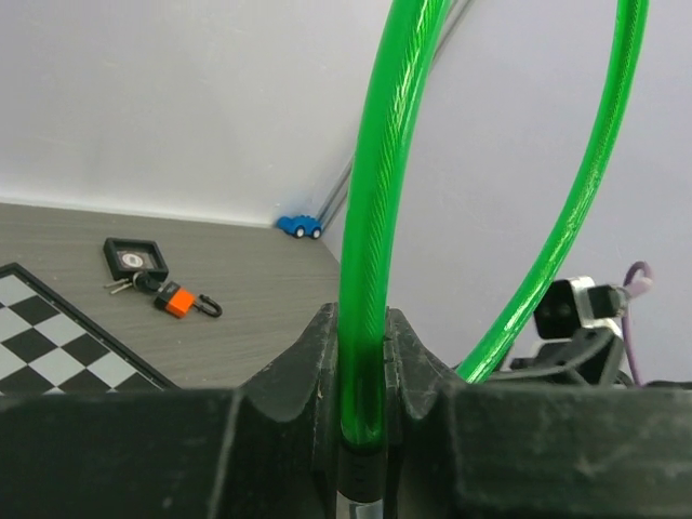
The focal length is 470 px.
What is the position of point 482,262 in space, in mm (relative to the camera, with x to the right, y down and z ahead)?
(243, 5, 821)

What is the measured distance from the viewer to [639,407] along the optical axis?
3.3 centimetres

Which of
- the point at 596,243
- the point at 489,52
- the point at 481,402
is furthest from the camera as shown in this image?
the point at 489,52

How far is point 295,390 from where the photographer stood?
8.1 centimetres

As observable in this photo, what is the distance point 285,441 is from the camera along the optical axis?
4.9 cm

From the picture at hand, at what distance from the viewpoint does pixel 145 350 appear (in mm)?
571

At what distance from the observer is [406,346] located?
0.343 ft

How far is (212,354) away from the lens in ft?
2.04

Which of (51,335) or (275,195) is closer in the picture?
(51,335)

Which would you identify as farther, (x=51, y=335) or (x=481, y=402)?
(x=51, y=335)

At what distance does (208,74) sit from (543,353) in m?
0.63

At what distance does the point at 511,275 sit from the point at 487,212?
0.394 feet

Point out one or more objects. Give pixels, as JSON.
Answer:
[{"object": "cable", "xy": [369, 249]}]

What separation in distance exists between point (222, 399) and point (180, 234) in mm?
802

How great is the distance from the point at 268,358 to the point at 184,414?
0.66m

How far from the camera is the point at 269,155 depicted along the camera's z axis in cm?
87.5

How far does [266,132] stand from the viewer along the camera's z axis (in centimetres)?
83.6

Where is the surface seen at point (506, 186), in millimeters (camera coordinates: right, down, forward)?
(279, -127, 798)
